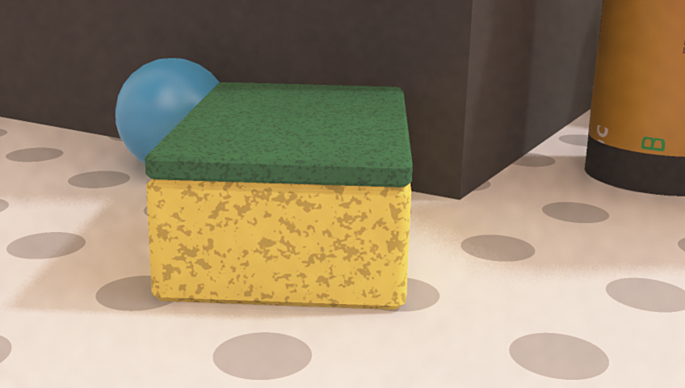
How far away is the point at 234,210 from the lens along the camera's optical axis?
211 mm

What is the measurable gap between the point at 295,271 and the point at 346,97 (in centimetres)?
8.4

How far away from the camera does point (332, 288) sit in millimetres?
216

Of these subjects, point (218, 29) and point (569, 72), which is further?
point (569, 72)

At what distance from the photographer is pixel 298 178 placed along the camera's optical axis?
20.8cm

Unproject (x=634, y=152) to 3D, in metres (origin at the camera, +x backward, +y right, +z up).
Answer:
(-0.317, 0.107, 0.015)

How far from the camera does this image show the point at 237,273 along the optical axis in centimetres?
21.6

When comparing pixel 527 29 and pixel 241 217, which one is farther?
pixel 527 29

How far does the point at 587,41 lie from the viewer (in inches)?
16.93

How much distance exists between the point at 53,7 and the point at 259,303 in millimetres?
220

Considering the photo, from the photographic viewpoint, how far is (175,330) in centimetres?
20.6

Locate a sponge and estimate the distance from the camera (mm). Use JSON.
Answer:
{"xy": [283, 198], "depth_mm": 209}

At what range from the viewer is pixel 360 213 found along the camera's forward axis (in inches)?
8.25

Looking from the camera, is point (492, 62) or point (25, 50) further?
point (25, 50)

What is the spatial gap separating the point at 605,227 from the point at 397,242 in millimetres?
100

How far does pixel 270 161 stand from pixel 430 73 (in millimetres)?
109

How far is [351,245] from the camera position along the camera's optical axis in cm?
21.2

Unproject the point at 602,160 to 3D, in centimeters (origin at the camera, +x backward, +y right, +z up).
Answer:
(-32.9, 9.9, 1.3)
